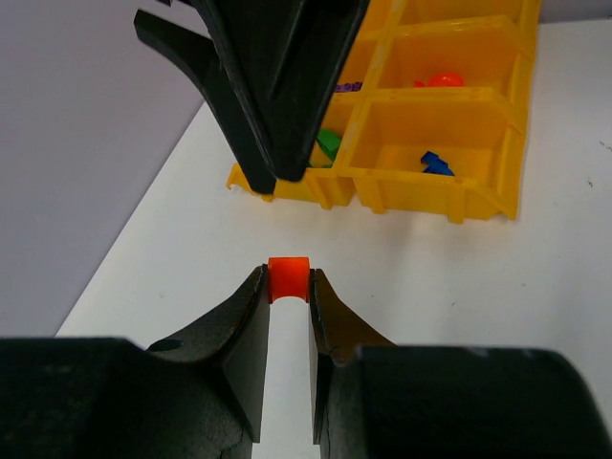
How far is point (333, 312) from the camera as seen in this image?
0.323 feet

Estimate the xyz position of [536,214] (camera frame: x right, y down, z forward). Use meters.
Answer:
(0.245, -0.018, 0.392)

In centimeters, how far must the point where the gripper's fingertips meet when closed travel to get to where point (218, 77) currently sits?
13.0

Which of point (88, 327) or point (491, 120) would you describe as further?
point (88, 327)

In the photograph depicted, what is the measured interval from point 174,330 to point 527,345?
0.389 metres

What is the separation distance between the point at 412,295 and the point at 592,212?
0.198 meters

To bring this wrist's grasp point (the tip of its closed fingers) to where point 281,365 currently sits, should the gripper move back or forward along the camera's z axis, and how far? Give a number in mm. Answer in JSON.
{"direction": "back", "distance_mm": 108}

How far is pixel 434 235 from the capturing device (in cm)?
41.8

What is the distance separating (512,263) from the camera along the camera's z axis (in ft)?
1.233

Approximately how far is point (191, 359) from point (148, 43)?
230mm

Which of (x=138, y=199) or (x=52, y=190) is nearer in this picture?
(x=52, y=190)

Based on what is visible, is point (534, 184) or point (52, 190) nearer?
point (534, 184)

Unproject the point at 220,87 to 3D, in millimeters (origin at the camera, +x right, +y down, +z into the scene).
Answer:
(-48, -82, 212)

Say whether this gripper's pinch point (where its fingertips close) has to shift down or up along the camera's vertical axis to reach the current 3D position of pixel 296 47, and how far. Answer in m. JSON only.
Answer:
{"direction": "up", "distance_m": 0.095}

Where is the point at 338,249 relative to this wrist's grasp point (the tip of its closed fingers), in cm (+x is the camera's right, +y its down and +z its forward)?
(4.7, 0.3, 30.1)

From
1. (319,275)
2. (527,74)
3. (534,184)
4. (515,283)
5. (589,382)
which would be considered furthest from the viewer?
(527,74)

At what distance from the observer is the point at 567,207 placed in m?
0.385

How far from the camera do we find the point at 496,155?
42.5 centimetres

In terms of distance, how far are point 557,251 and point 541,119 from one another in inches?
7.05

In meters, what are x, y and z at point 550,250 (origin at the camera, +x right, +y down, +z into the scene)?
(0.245, 0.018, 0.370)

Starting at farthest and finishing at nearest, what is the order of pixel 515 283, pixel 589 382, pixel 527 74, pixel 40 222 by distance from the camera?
pixel 40 222, pixel 527 74, pixel 515 283, pixel 589 382

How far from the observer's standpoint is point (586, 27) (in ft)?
1.628

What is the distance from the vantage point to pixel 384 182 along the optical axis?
398mm

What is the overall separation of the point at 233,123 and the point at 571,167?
15.10 inches

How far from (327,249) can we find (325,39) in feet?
1.033

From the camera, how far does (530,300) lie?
1.159 feet

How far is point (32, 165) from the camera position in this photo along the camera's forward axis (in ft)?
1.539
